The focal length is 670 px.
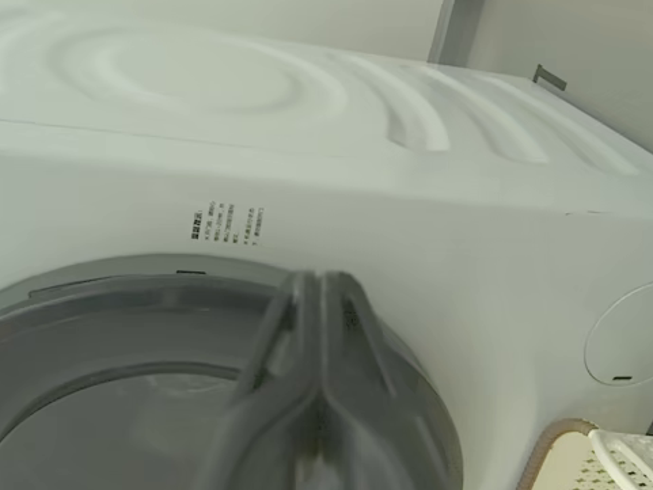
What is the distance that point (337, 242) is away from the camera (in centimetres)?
47.3

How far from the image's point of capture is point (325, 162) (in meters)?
0.489

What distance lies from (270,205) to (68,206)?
134 millimetres

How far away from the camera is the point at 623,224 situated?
1.691 ft

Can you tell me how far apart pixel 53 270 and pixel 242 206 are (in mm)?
137

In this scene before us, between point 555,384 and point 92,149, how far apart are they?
1.354 feet

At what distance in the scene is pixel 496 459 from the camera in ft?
1.920

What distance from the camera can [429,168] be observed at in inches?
20.47

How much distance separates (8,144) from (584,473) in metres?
0.529

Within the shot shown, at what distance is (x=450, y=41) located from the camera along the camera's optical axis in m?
1.259

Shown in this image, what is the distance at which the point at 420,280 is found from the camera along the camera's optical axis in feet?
1.628

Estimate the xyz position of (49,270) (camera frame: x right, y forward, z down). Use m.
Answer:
(-0.191, 0.448, 0.017)

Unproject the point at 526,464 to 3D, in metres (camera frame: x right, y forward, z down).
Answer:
(0.178, 0.594, 0.197)

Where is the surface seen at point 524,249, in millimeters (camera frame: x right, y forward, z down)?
(147, 505, 3)

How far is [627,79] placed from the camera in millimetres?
760

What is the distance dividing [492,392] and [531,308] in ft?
0.265

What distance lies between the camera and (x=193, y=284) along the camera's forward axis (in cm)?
44.8
